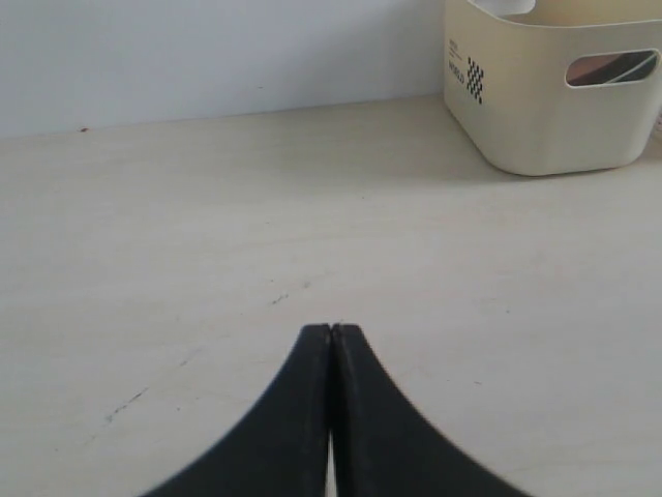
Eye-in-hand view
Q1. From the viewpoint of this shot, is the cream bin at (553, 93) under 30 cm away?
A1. No.

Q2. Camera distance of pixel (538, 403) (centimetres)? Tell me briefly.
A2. The picture puts pixel (538, 403) at a depth of 29.2 cm.

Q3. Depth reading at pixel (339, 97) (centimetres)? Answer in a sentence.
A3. The estimated depth of pixel (339, 97) from the camera is 65.2 cm.

